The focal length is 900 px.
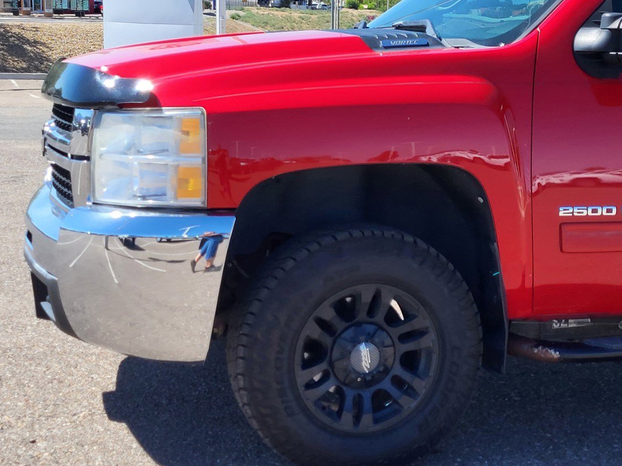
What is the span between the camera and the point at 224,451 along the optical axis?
127 inches

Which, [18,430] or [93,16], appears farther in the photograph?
[93,16]

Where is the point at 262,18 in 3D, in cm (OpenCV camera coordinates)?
(-338, -1492, 6245)

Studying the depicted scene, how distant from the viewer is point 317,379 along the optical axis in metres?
2.98

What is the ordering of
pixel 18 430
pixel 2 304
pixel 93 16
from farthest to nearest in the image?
1. pixel 93 16
2. pixel 2 304
3. pixel 18 430

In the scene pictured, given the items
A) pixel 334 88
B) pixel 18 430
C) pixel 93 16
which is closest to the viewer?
pixel 334 88

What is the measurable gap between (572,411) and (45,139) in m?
2.32

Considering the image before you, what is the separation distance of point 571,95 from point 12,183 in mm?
6334

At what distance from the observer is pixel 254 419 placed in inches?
114

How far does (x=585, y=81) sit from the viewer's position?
2874 millimetres

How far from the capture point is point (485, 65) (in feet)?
9.34

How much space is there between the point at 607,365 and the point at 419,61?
2.01 m

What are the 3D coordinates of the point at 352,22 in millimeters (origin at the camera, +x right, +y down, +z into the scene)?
(2332, -11819, 50104)

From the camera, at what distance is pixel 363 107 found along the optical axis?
9.01ft

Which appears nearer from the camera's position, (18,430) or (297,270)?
(297,270)

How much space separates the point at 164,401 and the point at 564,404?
1614mm

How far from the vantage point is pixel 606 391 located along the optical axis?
381 centimetres

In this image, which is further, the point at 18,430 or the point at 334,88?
the point at 18,430

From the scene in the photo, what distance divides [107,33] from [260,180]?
1471 centimetres

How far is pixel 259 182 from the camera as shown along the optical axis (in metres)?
2.75

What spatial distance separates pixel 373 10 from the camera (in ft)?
222

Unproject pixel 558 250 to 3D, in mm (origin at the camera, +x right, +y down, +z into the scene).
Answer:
(808, 56, 2923)

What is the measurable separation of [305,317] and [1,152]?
313 inches
